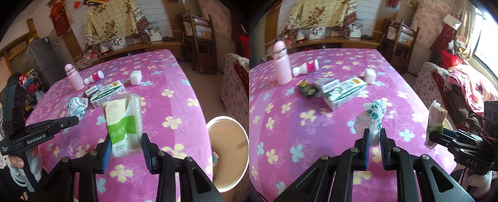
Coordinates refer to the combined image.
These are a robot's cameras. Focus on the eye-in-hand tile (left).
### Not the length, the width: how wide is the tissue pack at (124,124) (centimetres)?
4.2 centimeters

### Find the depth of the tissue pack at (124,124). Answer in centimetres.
10.8 centimeters

